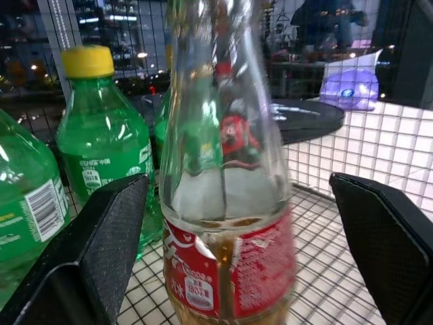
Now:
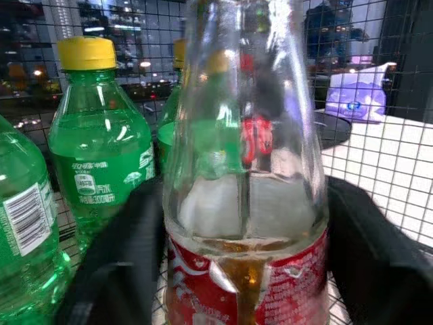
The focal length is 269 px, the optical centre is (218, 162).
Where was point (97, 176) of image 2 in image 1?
[101, 171]
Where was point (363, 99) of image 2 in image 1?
[357, 87]
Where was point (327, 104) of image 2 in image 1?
[322, 93]
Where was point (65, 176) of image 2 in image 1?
[73, 172]
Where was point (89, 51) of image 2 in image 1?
[90, 59]
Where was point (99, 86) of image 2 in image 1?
[100, 90]
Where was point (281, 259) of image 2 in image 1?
[249, 233]
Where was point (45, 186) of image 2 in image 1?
[58, 181]
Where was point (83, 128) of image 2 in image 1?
[88, 129]
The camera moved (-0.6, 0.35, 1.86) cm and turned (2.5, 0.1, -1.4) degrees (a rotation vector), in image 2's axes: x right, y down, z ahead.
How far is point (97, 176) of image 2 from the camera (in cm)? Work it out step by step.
Same point in image 1: (101, 171)
Lens distortion: small
Corrected for the turn = (101, 171) rotated by (-2.5, -0.1, 1.4) degrees = (100, 180)
Disparity in y = 180 − 176 = 4 px, too small to triangulate
Depth by eye ≈ 15.1 cm
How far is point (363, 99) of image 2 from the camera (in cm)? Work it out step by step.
Same point in image 1: (357, 87)
Lens distortion: small
Corrected for the turn = (357, 87) rotated by (-2.5, -0.1, 1.4) degrees = (357, 103)
Disparity in x = 357 − 363 = -6 px, too small to triangulate
Depth by eye ≈ 57.6 cm
